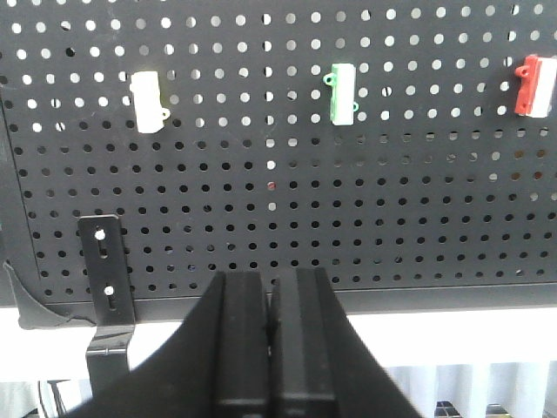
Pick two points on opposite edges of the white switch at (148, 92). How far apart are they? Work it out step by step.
Actual size ~ 3.8 cm
Opposite edges: (144, 71), (155, 131)
Apparent size = sqrt((155 - 144)**2 + (131 - 71)**2) = 61 px
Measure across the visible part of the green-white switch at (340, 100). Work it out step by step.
Actual size ~ 4.0 cm
Opposite edges: (338, 63), (342, 125)
Apparent size = sqrt((342 - 338)**2 + (125 - 63)**2) = 62 px
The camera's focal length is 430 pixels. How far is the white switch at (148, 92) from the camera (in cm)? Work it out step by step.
Distance from the camera = focal length * actual size / apparent size = 430 * 3.8 / 61 = 26.8 cm
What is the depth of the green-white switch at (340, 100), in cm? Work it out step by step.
Distance from the camera = focal length * actual size / apparent size = 430 * 4.0 / 62 = 27.7 cm
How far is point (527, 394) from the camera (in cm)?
123.6
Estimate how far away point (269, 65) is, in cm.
28.9
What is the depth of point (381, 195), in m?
0.319
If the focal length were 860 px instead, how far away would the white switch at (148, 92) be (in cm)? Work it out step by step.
Distance from the camera = focal length * actual size / apparent size = 860 * 3.8 / 61 = 53.6 cm
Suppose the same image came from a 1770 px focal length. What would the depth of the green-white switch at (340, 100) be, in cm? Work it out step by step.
Distance from the camera = focal length * actual size / apparent size = 1770 * 4.0 / 62 = 114.2 cm
